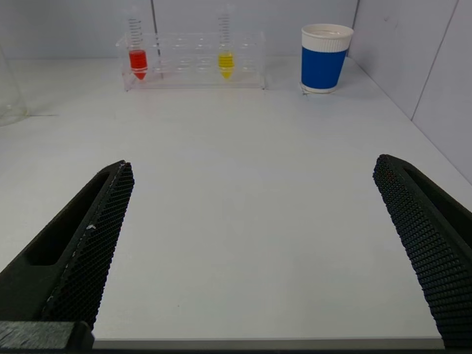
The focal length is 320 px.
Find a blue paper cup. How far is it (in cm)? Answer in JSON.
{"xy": [326, 38], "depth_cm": 45.5}
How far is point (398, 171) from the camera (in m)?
0.110
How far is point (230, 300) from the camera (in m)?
0.231
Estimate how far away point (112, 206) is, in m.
0.105
